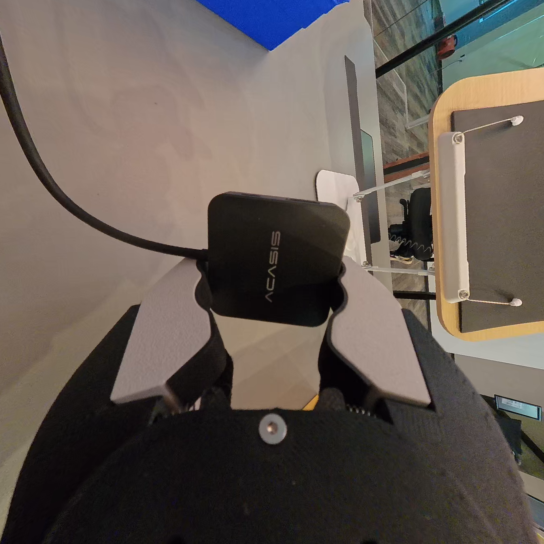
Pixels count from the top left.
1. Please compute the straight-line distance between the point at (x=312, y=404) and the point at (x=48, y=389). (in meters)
0.311 m
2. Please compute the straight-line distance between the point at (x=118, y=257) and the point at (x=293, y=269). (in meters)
0.144 m
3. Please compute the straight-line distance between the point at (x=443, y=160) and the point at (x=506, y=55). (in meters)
6.491 m
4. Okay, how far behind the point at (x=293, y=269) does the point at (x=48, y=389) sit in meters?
0.039 m
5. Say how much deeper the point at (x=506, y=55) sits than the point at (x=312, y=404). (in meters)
3.642 m
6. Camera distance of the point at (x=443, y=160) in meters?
0.282 m
